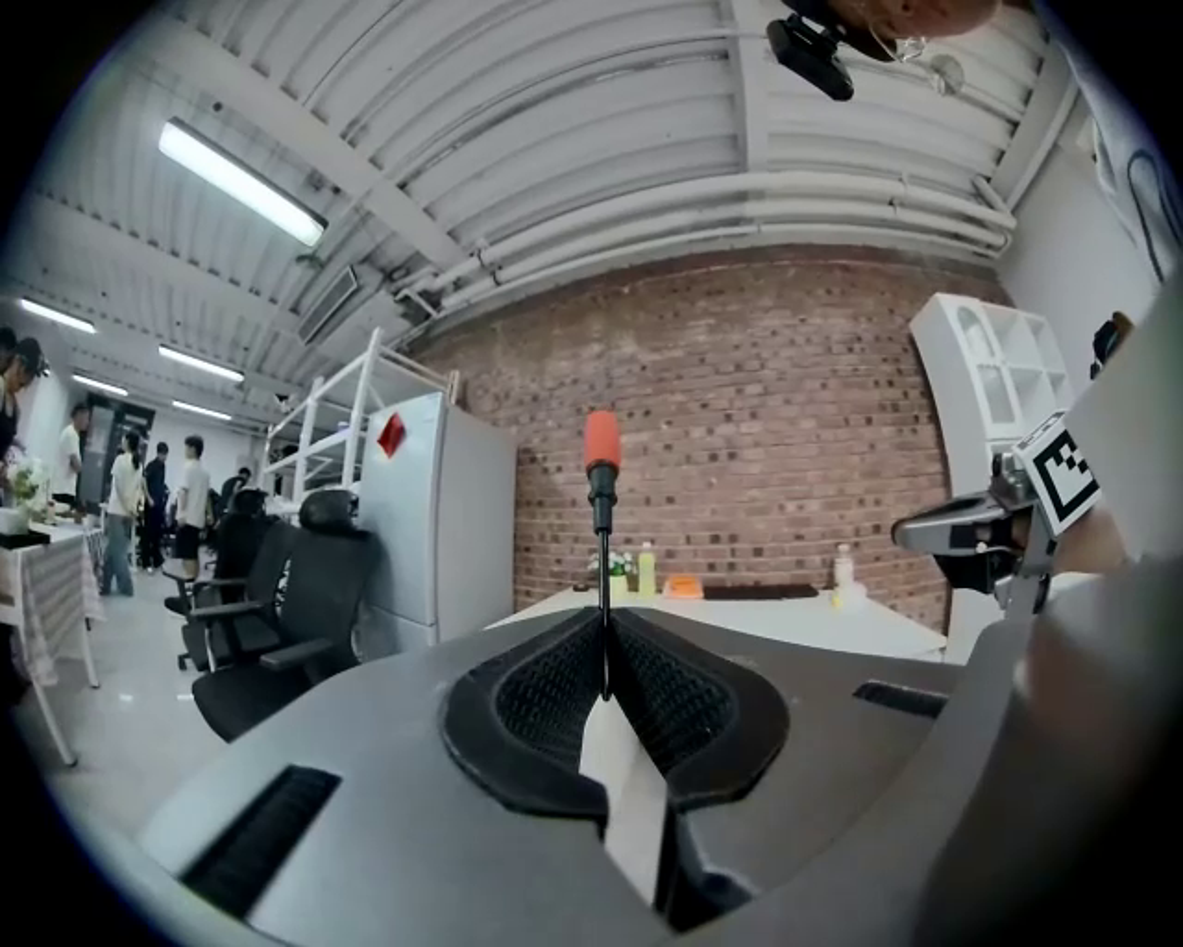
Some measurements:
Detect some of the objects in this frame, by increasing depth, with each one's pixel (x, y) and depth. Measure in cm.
- white bottle: [843, 565], 84.0 cm
- white refrigerator: [437, 483], 91.2 cm
- yellow-green bottle: [647, 559], 110.5 cm
- white metal rack: [379, 378], 130.4 cm

